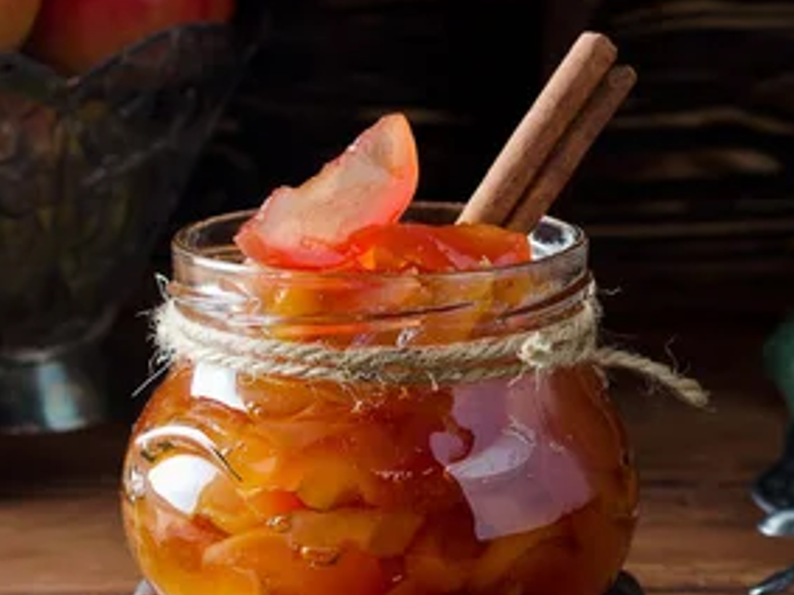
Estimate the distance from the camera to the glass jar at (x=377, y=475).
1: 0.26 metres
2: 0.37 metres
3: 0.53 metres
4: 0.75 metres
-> 3
